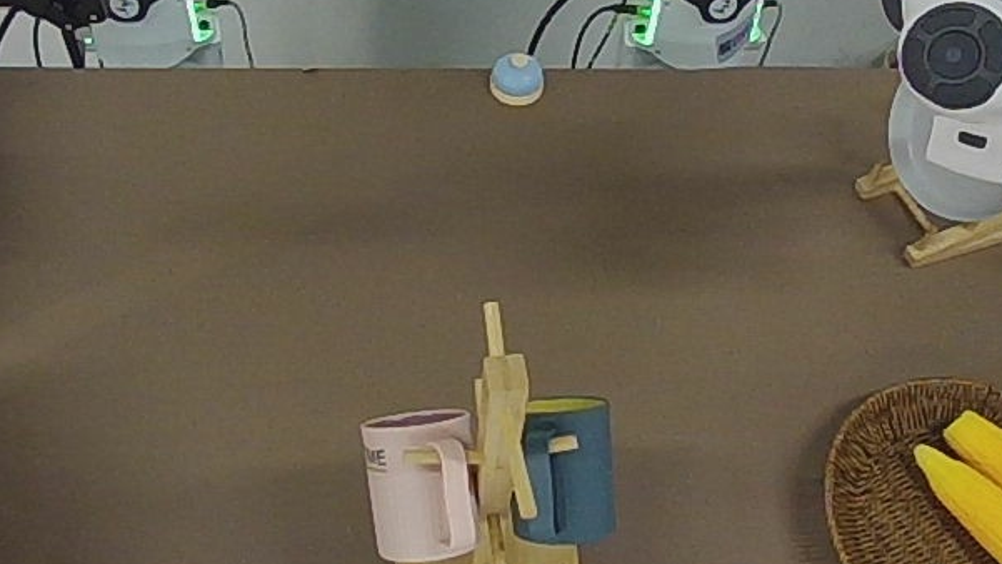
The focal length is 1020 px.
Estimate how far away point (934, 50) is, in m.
0.693
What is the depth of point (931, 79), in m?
0.699
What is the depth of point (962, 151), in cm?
82.5
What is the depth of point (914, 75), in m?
0.706
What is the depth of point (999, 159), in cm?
80.8
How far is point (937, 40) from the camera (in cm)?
69.0
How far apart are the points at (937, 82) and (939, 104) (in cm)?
1.7
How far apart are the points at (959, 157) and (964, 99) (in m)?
0.153
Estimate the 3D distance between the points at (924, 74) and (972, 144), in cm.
15.4
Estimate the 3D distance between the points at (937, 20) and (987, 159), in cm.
18.2
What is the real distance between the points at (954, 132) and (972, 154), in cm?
2.2
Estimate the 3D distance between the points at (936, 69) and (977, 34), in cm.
3.3
